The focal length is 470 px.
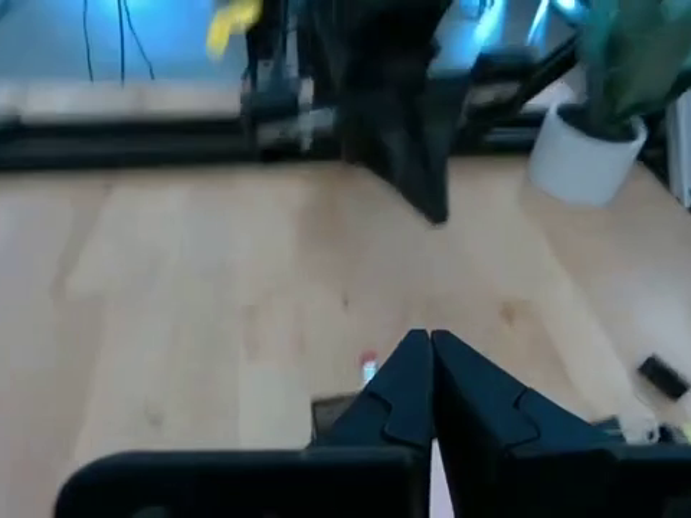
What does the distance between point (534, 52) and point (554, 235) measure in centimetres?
21.2

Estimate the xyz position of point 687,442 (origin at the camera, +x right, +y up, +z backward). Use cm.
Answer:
(22.7, -12.2, -28.8)

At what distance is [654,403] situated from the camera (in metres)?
0.31

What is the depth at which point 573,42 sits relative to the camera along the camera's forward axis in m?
0.44

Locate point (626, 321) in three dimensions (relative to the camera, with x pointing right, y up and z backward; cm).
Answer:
(23.1, -5.2, -36.4)

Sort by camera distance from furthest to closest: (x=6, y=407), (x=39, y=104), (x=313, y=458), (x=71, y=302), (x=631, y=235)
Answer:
(x=39, y=104), (x=631, y=235), (x=71, y=302), (x=6, y=407), (x=313, y=458)

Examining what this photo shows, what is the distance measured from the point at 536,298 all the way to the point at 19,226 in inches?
17.13

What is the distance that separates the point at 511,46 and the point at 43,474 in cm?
36.2

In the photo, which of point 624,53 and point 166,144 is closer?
point 624,53

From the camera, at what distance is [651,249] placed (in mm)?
425

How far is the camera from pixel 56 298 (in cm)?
35.9

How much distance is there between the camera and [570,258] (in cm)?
41.2

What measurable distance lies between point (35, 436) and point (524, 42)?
37.1cm

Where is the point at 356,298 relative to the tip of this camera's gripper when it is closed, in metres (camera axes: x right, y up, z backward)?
(-0.010, -0.011, -0.262)

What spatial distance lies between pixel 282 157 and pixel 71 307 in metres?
0.24

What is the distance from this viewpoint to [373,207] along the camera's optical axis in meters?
0.45

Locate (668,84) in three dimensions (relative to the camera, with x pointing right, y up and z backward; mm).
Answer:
(271, 147, -369)

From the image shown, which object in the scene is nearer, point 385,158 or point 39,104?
point 385,158

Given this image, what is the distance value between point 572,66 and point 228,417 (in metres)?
0.45

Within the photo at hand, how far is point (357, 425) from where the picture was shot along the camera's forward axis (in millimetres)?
63

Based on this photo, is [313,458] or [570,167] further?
[570,167]

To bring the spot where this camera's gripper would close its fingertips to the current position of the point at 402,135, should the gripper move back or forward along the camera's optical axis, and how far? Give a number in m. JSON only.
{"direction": "forward", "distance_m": 0.143}

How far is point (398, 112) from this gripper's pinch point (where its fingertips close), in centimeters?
17.7

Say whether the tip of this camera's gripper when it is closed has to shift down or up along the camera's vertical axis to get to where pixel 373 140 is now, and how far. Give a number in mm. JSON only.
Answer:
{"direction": "up", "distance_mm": 87}

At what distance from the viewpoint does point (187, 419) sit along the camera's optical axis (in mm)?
298

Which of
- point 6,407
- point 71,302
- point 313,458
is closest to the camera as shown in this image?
point 313,458

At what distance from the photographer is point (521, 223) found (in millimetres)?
443
